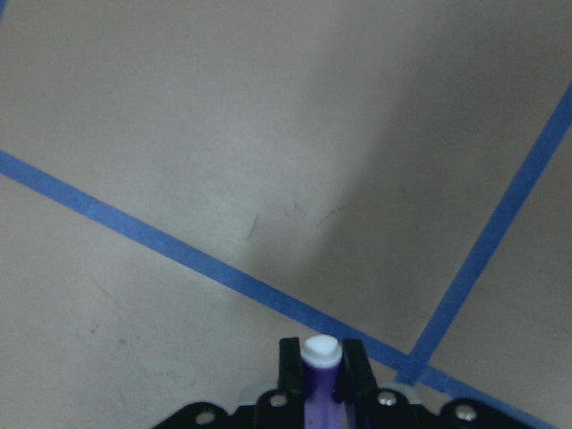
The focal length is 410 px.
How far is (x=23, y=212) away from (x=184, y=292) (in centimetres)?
8.4

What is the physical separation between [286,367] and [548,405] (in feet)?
0.515

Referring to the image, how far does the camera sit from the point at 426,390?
0.205m

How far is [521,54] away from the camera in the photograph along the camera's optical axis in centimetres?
17.6

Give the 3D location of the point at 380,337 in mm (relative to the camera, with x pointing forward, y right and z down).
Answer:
(201, 44, 59)

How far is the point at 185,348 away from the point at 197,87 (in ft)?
0.407

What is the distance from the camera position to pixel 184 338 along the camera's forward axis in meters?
0.203

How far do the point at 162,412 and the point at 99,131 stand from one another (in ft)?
0.464

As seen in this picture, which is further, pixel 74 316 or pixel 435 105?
pixel 74 316

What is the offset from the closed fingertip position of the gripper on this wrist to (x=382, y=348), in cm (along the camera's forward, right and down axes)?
(4.1, 3.4, 0.7)

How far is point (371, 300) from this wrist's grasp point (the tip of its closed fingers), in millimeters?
49

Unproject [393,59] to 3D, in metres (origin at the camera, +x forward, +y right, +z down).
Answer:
(0.178, 0.045, -0.067)

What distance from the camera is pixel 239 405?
0.110 m

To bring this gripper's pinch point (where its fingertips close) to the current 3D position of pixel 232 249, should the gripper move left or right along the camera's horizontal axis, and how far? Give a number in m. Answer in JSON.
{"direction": "left", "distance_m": 0.039}

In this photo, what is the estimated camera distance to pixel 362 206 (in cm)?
19.0

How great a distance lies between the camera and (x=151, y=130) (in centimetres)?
18.6

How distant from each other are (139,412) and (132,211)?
0.341ft

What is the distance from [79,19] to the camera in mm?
178

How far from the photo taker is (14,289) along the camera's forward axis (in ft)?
0.658

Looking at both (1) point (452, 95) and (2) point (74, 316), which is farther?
(2) point (74, 316)

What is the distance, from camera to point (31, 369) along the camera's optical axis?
20.8 cm

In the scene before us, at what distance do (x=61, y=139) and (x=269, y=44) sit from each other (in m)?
0.103

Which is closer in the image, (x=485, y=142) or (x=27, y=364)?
(x=485, y=142)

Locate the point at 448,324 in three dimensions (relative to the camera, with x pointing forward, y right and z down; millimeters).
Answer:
(199, 77, 52)

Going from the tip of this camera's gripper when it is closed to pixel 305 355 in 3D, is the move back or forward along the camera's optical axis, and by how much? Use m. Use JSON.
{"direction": "back", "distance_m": 0.018}
